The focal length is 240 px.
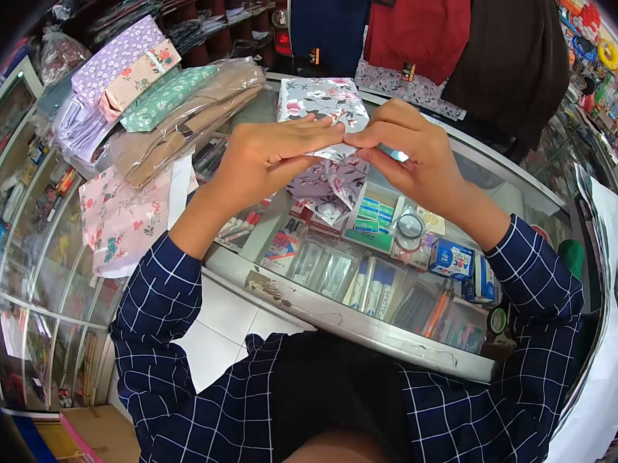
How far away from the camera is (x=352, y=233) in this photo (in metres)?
0.470

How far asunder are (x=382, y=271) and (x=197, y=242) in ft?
1.158

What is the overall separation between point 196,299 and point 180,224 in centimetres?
8.5

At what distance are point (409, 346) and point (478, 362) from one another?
0.094 metres

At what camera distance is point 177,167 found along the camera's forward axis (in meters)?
0.301

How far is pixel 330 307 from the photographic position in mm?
221

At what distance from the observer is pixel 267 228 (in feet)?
0.891

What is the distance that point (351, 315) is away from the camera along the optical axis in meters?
0.217

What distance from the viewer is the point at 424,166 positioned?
0.157m

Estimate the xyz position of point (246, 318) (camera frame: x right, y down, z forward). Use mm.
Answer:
(-340, 466, 1187)

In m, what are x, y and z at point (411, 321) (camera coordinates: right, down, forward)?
(0.194, 0.171, 0.397)

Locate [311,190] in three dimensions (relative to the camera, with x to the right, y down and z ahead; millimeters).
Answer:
(2, -47, 273)

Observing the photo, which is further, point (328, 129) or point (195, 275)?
point (195, 275)

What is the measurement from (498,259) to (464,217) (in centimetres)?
6.3

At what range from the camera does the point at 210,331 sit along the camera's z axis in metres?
1.322

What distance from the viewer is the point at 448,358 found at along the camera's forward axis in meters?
0.190

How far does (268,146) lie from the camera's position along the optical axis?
0.567 ft

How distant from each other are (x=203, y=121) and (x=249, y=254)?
224mm

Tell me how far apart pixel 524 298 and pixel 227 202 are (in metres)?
0.310
